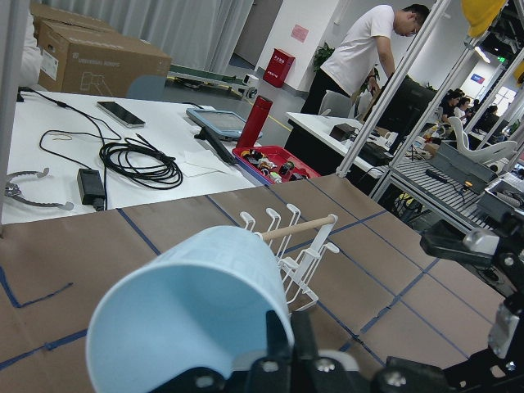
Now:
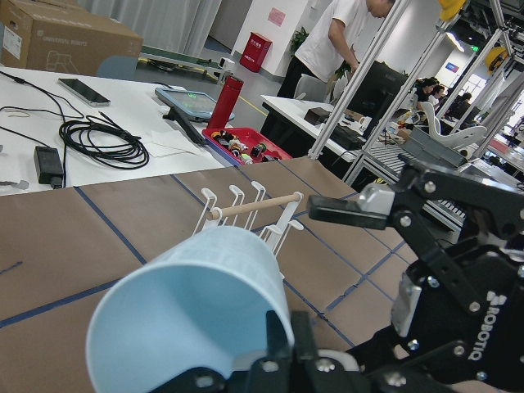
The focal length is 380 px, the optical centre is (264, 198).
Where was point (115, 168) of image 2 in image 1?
[152, 188]
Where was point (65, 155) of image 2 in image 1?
[105, 176]
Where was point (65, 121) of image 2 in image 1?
[104, 143]
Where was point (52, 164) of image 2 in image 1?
[95, 186]
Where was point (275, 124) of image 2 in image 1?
[300, 141]
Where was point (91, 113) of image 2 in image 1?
[128, 135]
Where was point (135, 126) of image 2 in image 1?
[169, 146]
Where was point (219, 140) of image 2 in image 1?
[248, 159]
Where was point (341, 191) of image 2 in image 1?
[370, 209]
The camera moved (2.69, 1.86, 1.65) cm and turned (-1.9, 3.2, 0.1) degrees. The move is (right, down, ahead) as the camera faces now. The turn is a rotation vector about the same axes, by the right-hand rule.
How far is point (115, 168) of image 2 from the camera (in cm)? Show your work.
Match in image 1: (152, 188)
Lens distortion: small
Corrected for the turn = (152, 188) rotated by (1.9, -3.2, -0.1) degrees = (128, 175)
Disparity in x = 128 − 115 = 13 px
Pixels from centre = 128 − 264 = -136 px
Depth = (focal length × move right − pixels from centre × move ahead) / disparity = (380 × 2.69 − (-136) × 1.65) / 13 = (1022.2 − (-224.4)) / 13 = 1246.6 / 13 = 95.9 cm
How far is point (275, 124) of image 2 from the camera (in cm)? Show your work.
Match in image 1: (300, 141)
Lens distortion: small
Corrected for the turn = (300, 141) rotated by (1.9, -3.2, -0.1) degrees = (279, 128)
Disparity in x = 279 − 275 = 4 px, too small to triangulate
Estimated depth ≈ 227.7 cm
